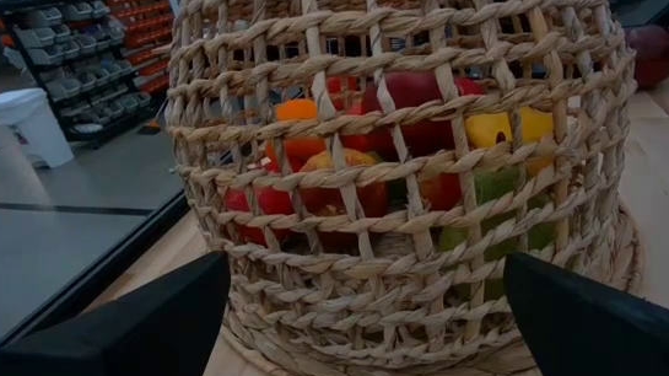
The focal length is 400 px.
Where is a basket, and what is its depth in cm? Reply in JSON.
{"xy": [370, 317], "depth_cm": 20.4}
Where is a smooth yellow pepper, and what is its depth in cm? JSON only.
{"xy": [485, 125], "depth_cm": 19.5}
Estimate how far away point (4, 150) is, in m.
4.13
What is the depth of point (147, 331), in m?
0.07
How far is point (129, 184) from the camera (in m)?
3.12
